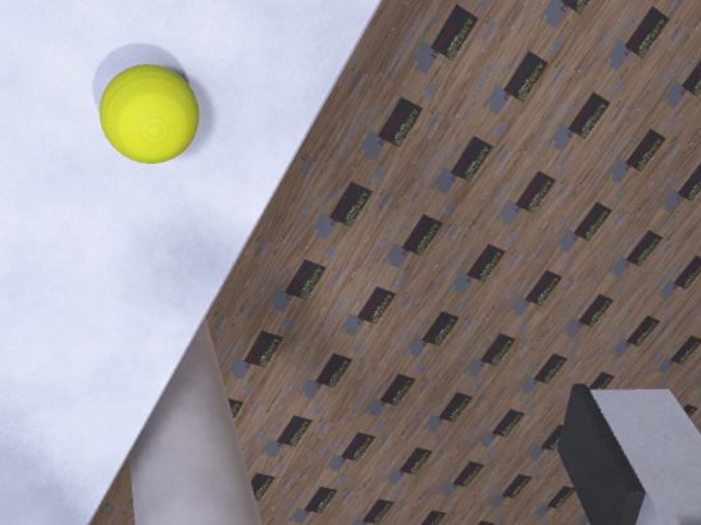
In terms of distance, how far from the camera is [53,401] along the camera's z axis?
360mm

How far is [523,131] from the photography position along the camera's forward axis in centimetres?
140.0

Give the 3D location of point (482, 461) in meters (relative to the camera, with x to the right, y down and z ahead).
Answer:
(0.336, 0.510, 1.867)

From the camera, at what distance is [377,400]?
1637 mm

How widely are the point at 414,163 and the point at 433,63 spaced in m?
0.188

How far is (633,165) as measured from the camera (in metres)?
1.533

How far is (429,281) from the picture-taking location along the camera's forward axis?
151.2 cm

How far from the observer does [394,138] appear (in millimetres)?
1316

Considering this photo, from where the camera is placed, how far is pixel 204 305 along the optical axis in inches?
14.23

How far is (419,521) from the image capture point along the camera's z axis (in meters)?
1.912

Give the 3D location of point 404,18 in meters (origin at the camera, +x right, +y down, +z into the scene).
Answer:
(0.090, -0.412, 1.207)
